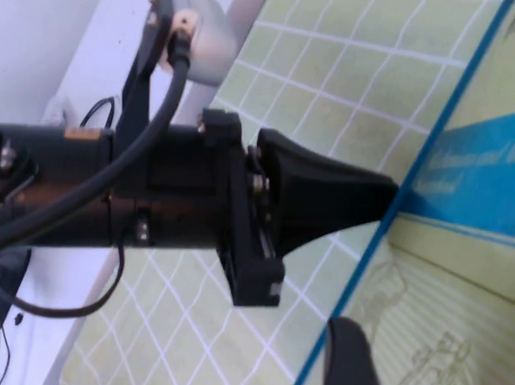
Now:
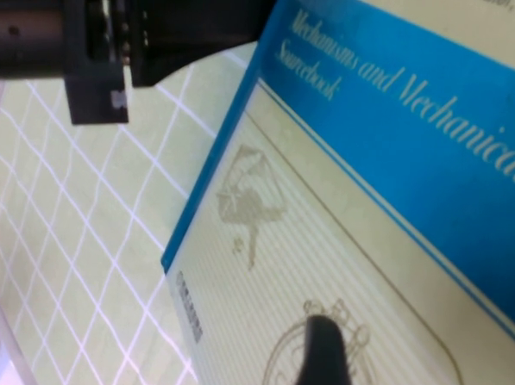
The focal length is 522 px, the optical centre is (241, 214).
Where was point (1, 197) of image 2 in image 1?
[112, 319]
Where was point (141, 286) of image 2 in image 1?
out of view
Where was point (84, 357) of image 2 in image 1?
out of view
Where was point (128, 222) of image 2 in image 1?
[258, 354]
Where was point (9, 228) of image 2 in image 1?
[114, 351]
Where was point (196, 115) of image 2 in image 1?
[355, 254]
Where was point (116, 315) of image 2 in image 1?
out of view
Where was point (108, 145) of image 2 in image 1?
hidden
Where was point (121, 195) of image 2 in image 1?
[254, 326]
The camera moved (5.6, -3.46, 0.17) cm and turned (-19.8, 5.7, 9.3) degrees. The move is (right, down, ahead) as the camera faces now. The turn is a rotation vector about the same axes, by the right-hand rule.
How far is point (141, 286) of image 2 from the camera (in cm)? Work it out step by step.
In image 1: out of view, so can't triangulate
Estimated depth ≈ 33.1 cm
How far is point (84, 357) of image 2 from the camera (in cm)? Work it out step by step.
In image 1: out of view, so can't triangulate
Estimated depth ≈ 38.1 cm
